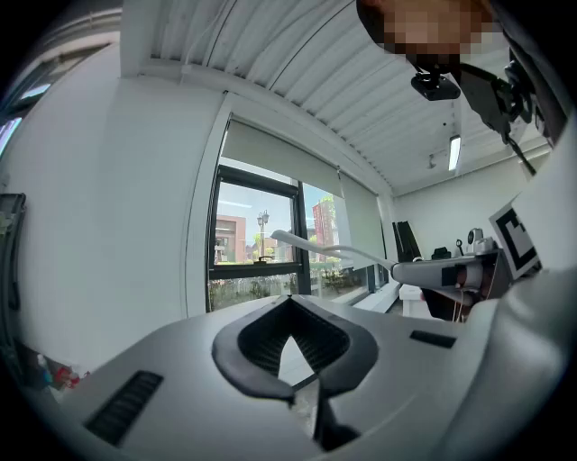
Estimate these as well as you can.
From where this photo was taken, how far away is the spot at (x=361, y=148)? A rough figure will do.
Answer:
7 ft
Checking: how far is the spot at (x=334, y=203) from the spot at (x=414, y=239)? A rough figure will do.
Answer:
8 ft
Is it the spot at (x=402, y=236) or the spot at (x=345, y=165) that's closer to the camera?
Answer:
the spot at (x=345, y=165)
